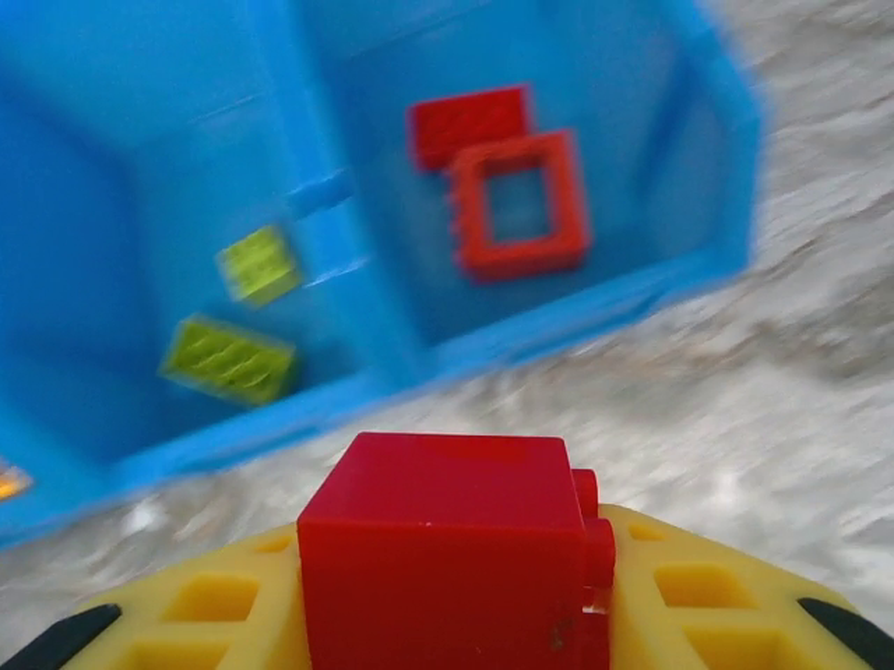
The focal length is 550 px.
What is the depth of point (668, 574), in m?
0.069
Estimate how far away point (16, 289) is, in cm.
22.9
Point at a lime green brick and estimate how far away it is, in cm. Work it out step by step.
Location: (233, 363)
Endpoints: (220, 395), (241, 330)
Size in the image = √((241 - 220)² + (395 - 330)²) = 68 px
Real size ≈ 3.5 cm
Depth = focal length · real size / size in the image = 550 · 3.5 / 68 = 28.3 cm
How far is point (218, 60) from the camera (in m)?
0.306
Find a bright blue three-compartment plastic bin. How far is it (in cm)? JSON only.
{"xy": [172, 126], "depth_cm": 34.0}
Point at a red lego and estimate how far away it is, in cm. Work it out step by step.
Location: (454, 554)
Endpoints: (301, 551), (613, 551)
Size in the image = 613 - 301 = 312 px
Real size ≈ 4.0 cm
Depth = focal length · real size / size in the image = 550 · 4.0 / 312 = 7.1 cm
